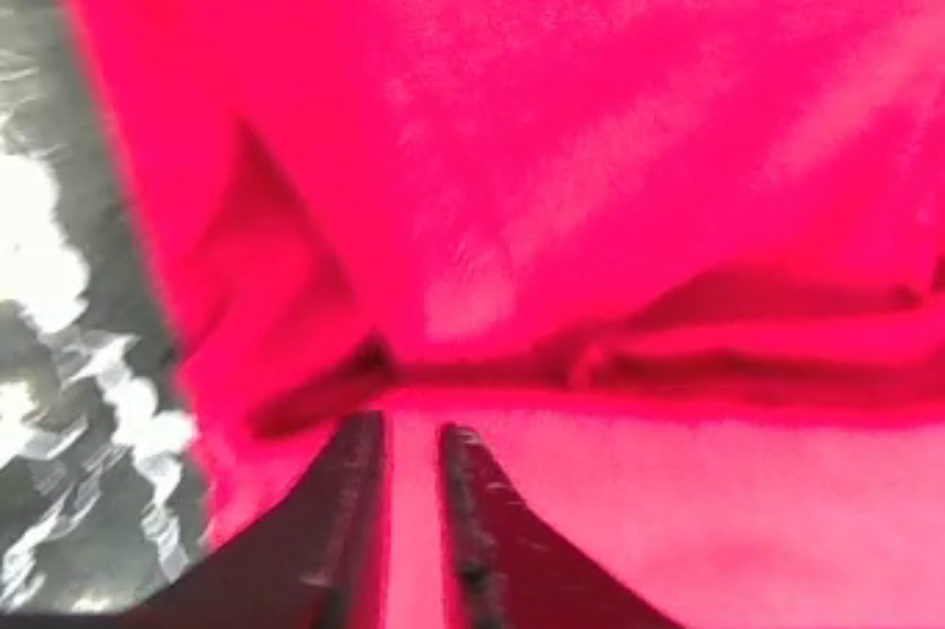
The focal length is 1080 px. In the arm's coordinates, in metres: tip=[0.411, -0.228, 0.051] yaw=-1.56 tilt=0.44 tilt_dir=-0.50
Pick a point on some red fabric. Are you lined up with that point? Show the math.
Red fabric: at (716, 70)
Where the gripper would land: (384, 370)
Gap right in the picture ≈ 0.050 m
Gap up in the picture ≈ 0.044 m
Picture right, in the arm's axes = (cos(yaw), sin(yaw)) = (cos(-1.56), sin(-1.56)) = (0.011, -1.000)
Picture up, in the arm's axes = (-sin(yaw), cos(yaw)) = (1.000, 0.011)
Move = gap right × picture right + gap up × picture up = 0.050 × (0.011, -1.000) + 0.044 × (1.000, 0.011) = (0.045, -0.050) m
New position = tip + move = (0.411, -0.228) + (0.045, -0.050) = (0.456, -0.278) m
Length of the move = √(0.045² + (-0.050)²) = 0.067 m
Lined up (within 0.02 m)? 0.067 ≥ 0.02, so no
